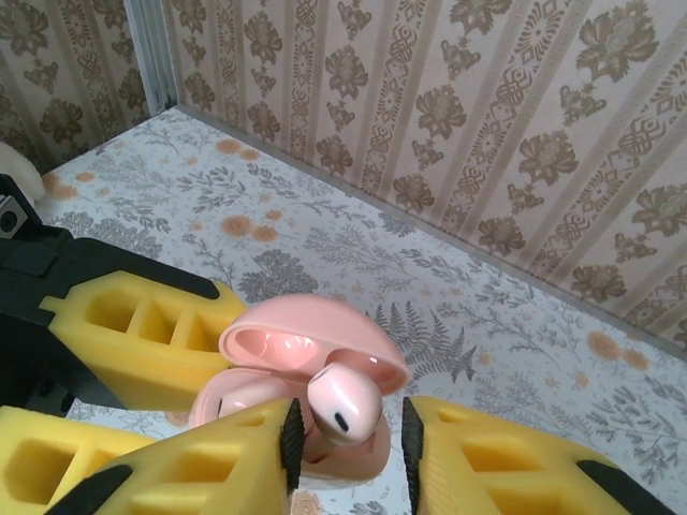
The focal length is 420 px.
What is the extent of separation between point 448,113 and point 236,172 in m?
0.324

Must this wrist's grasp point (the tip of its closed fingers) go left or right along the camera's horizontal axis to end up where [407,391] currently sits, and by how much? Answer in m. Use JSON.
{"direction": "right", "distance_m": 0.064}

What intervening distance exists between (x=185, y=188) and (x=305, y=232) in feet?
0.628

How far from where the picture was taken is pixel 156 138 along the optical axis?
0.673 m

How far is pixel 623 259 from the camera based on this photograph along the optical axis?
526mm

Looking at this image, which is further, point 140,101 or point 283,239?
point 140,101

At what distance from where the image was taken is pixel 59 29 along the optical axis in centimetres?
58.4

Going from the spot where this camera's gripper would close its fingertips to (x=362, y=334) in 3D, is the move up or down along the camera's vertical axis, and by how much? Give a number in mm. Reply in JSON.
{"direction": "up", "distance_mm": 17}

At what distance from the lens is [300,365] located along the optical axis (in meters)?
0.101

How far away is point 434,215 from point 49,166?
2.017 feet

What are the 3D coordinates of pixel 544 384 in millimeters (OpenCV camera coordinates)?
(228, 147, 479)

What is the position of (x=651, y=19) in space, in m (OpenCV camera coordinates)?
(0.276, -0.215, 0.376)

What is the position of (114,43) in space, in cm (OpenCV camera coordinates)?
(-37.0, -34.1, 66.0)

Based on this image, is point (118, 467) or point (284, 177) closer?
point (118, 467)

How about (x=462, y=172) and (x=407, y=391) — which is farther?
(x=462, y=172)

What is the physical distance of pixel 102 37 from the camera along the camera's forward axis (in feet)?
2.093

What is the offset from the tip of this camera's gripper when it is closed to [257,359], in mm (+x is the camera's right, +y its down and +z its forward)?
(-23, -11, 7)

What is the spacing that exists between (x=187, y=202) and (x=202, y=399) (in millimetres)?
545

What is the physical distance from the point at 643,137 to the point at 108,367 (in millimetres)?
520

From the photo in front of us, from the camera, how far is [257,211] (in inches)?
23.50

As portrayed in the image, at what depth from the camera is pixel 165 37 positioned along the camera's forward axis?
0.700 m

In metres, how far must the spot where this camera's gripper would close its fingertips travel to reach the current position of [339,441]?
0.006

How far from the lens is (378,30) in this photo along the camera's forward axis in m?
0.511

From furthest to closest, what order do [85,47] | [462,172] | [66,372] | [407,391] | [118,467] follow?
1. [85,47]
2. [462,172]
3. [407,391]
4. [66,372]
5. [118,467]

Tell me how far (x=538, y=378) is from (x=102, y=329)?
49.3 cm

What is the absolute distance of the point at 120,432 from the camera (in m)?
0.089

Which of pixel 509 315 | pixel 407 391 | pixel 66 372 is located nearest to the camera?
pixel 66 372
